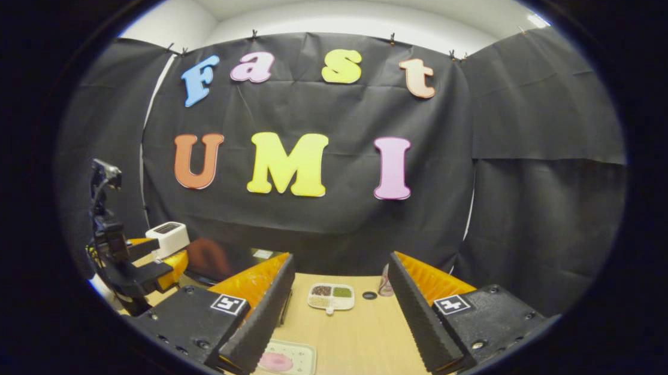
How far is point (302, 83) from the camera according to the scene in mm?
799

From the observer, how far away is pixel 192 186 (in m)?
0.755

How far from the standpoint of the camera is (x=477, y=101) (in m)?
0.686

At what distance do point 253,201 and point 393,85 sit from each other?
90.2 cm

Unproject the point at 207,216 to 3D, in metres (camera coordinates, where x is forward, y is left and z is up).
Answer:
(0.765, 0.610, -0.161)

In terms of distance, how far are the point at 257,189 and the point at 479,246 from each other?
1.055m

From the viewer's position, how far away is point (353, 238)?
2.614ft

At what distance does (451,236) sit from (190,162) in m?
1.373

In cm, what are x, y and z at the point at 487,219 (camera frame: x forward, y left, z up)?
(63.6, -68.7, -17.1)

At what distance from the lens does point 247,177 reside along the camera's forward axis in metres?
0.770

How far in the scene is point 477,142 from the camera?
725mm

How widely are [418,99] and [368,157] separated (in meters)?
0.441

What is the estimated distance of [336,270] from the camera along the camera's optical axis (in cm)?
80.7

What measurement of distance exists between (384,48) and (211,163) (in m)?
1.152

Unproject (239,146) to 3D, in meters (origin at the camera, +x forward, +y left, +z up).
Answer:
(0.768, 0.428, 0.205)

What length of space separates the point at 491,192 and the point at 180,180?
59.49 inches

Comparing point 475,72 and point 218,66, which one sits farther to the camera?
point 218,66

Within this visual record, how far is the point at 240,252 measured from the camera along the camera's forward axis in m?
0.524

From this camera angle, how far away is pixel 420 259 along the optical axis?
2.631 ft
